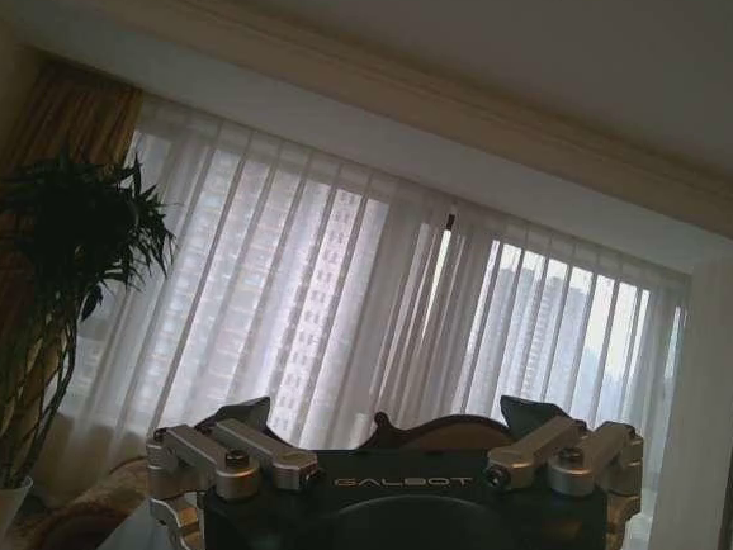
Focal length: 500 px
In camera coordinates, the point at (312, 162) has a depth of 3.08 m.
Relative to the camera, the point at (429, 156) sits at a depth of 2.55 m.
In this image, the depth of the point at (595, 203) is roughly 2.53 m.
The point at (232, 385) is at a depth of 2.82 m.
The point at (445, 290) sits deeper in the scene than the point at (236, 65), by 0.98 m.
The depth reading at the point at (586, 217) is 2.74 m.
